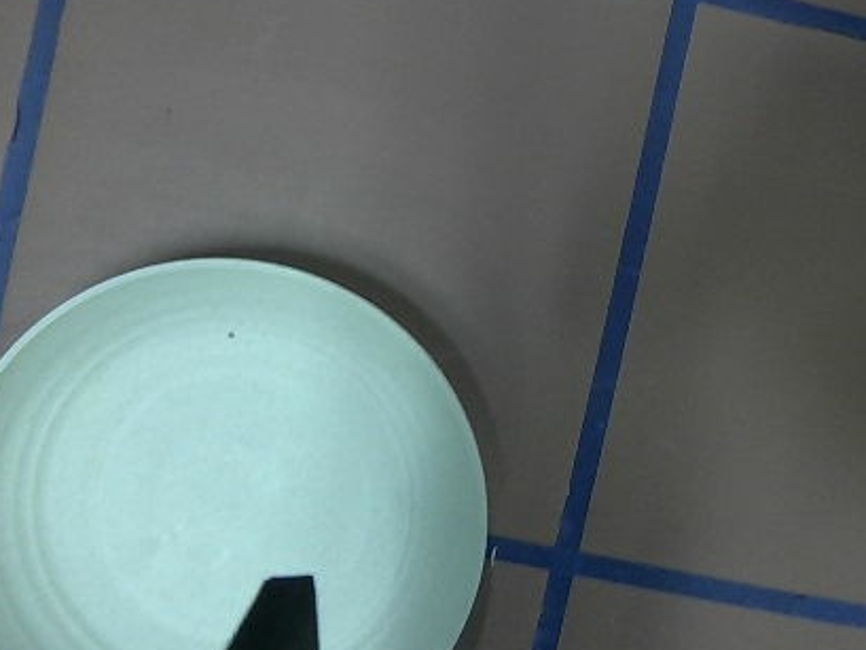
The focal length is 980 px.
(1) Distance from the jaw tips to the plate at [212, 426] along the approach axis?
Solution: 0.228 meters.
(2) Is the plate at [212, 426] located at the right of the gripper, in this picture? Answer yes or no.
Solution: No
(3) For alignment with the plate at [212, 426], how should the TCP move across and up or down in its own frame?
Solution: Left by 0.141 meters, then down by 0.039 meters.
